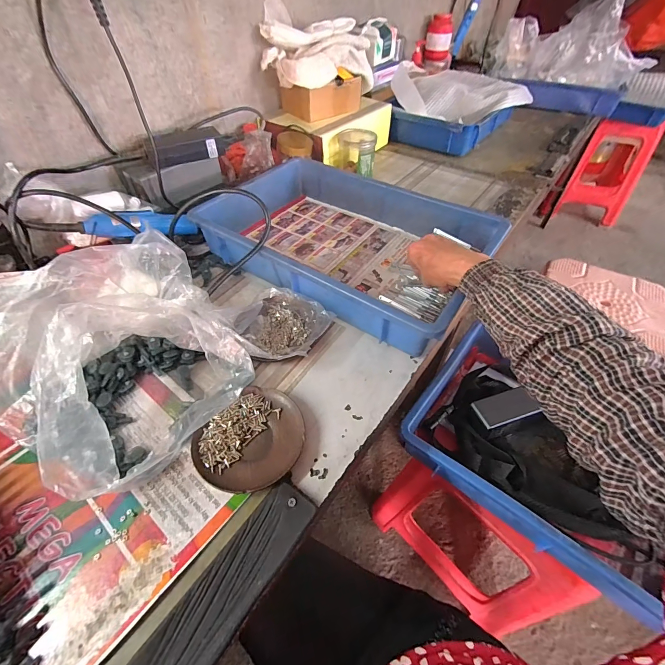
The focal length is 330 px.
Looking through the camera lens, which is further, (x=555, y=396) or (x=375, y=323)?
(x=375, y=323)

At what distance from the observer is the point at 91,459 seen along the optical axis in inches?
12.99

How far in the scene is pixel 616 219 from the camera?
1988 millimetres

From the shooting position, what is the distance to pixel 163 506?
1.054 ft

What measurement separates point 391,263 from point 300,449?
0.35 meters

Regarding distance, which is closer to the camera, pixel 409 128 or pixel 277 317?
pixel 277 317

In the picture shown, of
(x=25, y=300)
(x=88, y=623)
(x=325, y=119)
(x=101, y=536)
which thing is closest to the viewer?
(x=88, y=623)

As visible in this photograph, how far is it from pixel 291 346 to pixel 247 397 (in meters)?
0.09

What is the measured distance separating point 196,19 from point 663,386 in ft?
2.77

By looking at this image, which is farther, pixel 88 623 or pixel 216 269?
pixel 216 269

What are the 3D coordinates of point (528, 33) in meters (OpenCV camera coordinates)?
(0.696, -1.063, 1.179)

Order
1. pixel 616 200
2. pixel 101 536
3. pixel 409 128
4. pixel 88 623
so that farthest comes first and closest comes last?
pixel 616 200 > pixel 409 128 > pixel 101 536 > pixel 88 623

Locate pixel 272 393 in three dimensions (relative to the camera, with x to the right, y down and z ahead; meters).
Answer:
(-0.071, 0.071, 0.390)

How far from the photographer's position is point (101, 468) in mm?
328

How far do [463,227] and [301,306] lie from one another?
0.32 m

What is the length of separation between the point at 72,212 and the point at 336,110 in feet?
1.94

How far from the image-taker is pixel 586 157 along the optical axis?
1708 mm

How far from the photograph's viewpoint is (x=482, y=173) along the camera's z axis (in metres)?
0.80

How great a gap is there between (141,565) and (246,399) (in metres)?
0.17

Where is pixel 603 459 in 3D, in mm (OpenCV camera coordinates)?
(198, 93, 243)

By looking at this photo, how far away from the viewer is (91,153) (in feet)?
1.82

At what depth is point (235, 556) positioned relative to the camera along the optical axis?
28.8 cm

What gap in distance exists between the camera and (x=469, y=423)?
0.53 meters
